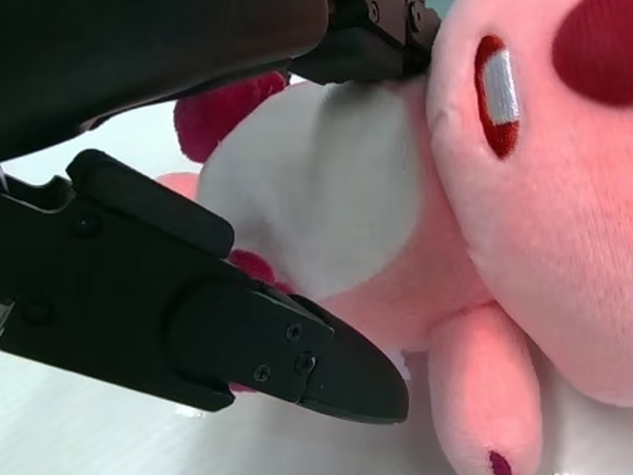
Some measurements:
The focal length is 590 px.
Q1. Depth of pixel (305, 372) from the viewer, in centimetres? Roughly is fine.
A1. 11 centimetres

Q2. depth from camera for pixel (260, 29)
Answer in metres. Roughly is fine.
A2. 0.08 metres

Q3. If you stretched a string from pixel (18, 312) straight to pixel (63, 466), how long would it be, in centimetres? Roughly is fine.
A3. 15 centimetres

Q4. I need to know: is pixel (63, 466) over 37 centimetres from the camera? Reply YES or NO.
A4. NO

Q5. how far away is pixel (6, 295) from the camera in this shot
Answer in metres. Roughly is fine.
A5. 0.08 metres

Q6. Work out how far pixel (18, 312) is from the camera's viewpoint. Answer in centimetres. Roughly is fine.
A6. 8 centimetres

